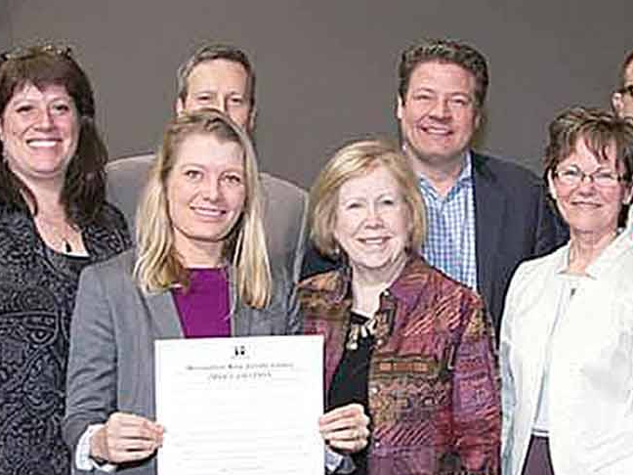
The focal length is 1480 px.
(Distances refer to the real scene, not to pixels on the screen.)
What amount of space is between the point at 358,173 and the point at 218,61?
83 centimetres

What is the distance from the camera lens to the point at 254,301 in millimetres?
2635

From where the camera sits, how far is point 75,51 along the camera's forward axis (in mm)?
6896

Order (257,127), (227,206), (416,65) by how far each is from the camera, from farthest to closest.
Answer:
(257,127), (416,65), (227,206)

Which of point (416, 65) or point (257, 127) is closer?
point (416, 65)

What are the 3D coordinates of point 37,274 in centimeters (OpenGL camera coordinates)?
(-50, -7, -265)

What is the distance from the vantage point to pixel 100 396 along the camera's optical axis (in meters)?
2.55

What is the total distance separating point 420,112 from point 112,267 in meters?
0.93

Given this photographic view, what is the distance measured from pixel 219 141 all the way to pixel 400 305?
0.44 metres

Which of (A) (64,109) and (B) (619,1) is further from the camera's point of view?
(B) (619,1)

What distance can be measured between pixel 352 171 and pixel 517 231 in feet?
2.19

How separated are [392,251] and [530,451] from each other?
0.51m

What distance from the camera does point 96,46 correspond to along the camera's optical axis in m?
6.90

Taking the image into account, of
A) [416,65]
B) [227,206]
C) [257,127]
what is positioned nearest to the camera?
[227,206]

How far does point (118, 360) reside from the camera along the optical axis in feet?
8.45

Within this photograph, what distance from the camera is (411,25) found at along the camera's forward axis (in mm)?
7006

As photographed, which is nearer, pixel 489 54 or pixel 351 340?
pixel 351 340

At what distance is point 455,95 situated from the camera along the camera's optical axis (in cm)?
325

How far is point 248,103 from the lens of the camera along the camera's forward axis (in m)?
3.47

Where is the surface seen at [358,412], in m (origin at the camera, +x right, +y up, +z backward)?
(0.07, -0.30, -2.55)

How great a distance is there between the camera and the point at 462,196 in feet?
10.8

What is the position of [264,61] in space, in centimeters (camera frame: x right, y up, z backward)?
(-25, 82, -696)

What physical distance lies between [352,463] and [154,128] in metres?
4.44
